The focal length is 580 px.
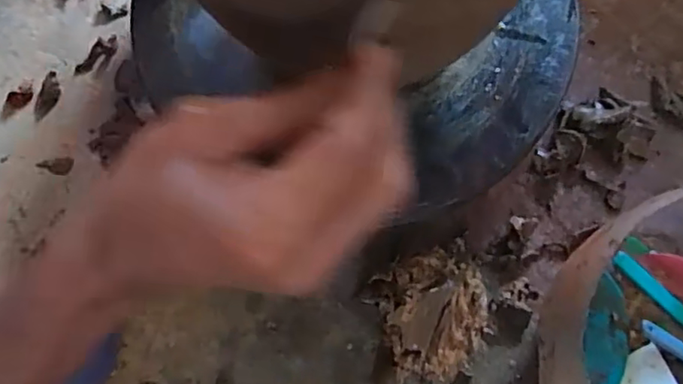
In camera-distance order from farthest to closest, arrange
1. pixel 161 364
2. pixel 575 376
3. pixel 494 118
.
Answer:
pixel 161 364
pixel 494 118
pixel 575 376

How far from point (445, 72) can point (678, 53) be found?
0.273 m

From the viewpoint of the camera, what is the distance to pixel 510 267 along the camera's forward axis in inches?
18.75

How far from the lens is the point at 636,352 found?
436mm

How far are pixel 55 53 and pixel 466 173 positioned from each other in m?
0.397

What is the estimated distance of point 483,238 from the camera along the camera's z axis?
485mm

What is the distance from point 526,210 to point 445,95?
0.448ft

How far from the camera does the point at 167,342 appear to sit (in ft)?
1.543

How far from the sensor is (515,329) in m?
0.459

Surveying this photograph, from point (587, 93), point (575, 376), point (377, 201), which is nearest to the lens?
point (377, 201)

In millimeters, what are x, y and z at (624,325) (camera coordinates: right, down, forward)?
(215, 101, 432)

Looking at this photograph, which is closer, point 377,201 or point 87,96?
point 377,201

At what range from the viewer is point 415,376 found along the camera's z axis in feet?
1.492

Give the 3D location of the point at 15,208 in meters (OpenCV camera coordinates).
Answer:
(-0.277, 0.014, 0.508)

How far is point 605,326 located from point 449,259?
0.128 meters

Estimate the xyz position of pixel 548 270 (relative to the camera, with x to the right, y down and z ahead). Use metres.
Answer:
(0.173, 0.066, 0.477)

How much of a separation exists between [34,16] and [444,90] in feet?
1.330

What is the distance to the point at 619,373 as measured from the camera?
426mm

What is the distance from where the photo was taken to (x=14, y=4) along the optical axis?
569mm

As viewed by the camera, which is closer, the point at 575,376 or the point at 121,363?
the point at 575,376

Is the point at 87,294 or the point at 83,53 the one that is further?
the point at 83,53

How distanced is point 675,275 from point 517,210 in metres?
0.132

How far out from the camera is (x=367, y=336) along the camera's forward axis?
0.464 metres
